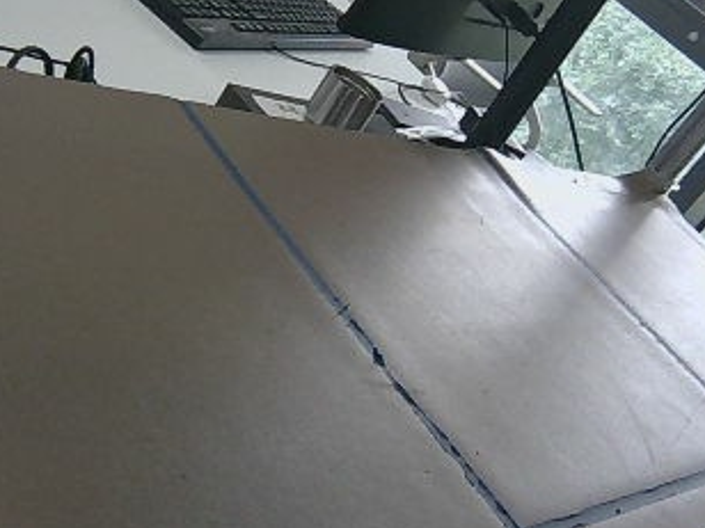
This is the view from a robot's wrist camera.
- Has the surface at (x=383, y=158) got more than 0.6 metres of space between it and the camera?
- yes
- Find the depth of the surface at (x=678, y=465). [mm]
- approximately 775 millimetres
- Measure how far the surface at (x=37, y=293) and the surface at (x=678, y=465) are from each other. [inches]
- approximately 19.1 inches
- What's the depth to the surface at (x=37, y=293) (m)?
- approximately 0.512 metres
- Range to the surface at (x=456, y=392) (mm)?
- approximately 675 millimetres
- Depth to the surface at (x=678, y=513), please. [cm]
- approximately 71.7 centimetres
